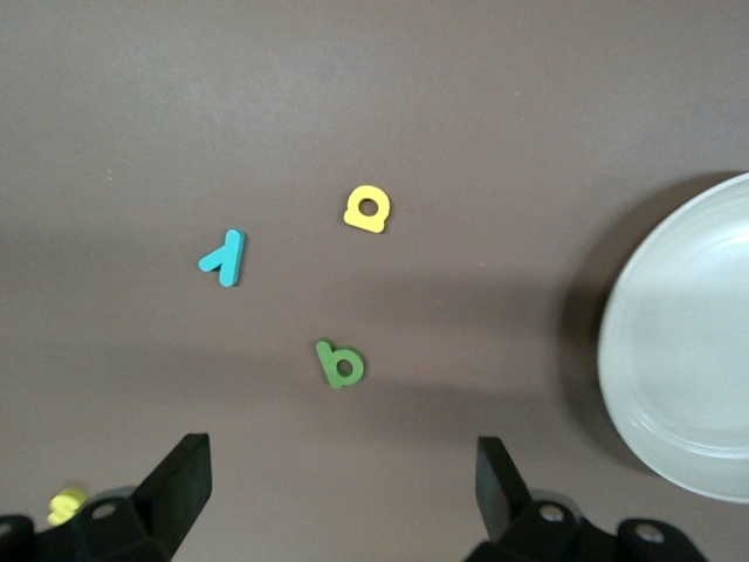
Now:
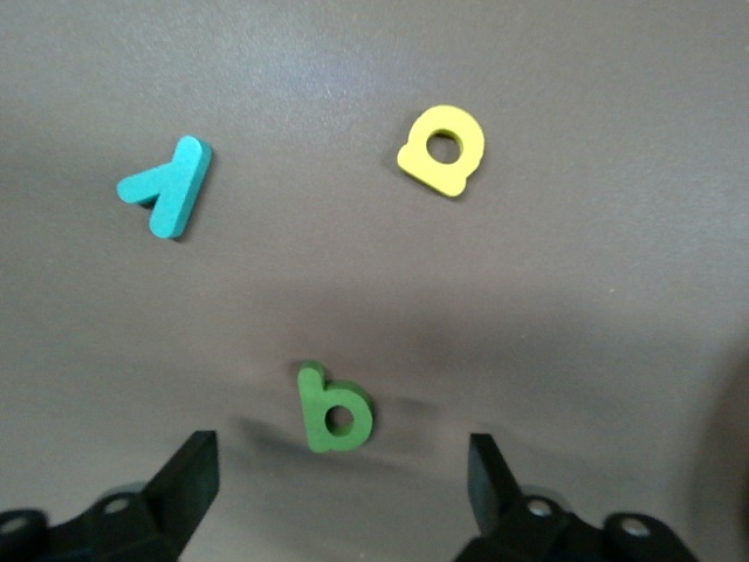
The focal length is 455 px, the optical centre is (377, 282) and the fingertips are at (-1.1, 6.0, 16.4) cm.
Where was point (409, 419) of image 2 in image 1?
[385, 360]
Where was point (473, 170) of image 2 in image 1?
[386, 216]
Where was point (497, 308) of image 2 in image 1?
[420, 288]
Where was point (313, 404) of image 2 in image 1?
[327, 361]
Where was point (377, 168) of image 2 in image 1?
[334, 225]
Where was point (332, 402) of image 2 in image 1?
[338, 358]
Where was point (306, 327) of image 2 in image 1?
[315, 319]
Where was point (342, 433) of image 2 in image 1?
[347, 375]
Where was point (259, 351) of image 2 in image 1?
[291, 338]
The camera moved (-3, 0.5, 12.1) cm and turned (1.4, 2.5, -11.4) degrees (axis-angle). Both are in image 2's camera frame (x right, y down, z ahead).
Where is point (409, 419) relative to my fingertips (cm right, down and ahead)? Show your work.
In image 1: (385, 360)
Lens distortion: small
Corrected for the turn = (385, 360) rotated by (-1.4, -2.5, 11.4) degrees = (348, 370)
Disparity in x = 348 - 409 = -61 px
Pixels from centre = 348 - 377 = -29 px
Depth = (focal length · move right - pixels from centre · move ahead) / disparity = (455 · (-3) - (-29) · 12.1) / (-61) = (-1365 - (-350.9)) / (-61) = -1014.1 / (-61) = 16.6 cm
Right of the camera = (x - centre x) · depth / focal length = (409 - 377) · 16.6 / 455 = 1.2 cm
Down from the camera = (y - centre y) · depth / focal length = (419 - 282) · 16.6 / 455 = 5.0 cm
Offset = (right, down, depth) - fingertips = (1.2, 5.0, 16.6) - (-1.1, 6.0, 16.4) = (2.3, -1.0, 0.2) cm
If I closed now, would that point be between the fingertips? maybe
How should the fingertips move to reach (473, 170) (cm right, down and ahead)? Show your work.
In image 1: (386, 216)
Lens distortion: small
Corrected for the turn = (386, 216) rotated by (-1.4, -2.5, 11.4) degrees = (378, 228)
Disparity in x = 378 - 473 = -95 px
Pixels from centre = 378 - 377 = 1 px
Depth = (focal length · move right - pixels from centre · move ahead) / disparity = (455 · (-3) - 1 · 12.1) / (-95) = (-1365 - 12.1) / (-95) = -1377.1 / (-95) = 14.5 cm
Right of the camera = (x - centre x) · depth / focal length = (473 - 377) · 14.5 / 455 = 3.1 cm
Down from the camera = (y - centre y) · depth / focal length = (170 - 282) · 14.5 / 455 = -3.6 cm
Offset = (right, down, depth) - fingertips = (3.1, -3.6, 14.5) - (-1.1, 6.0, 16.4) = (4.2, -9.6, -1.9) cm
If I closed now, would that point be between the fingertips? no
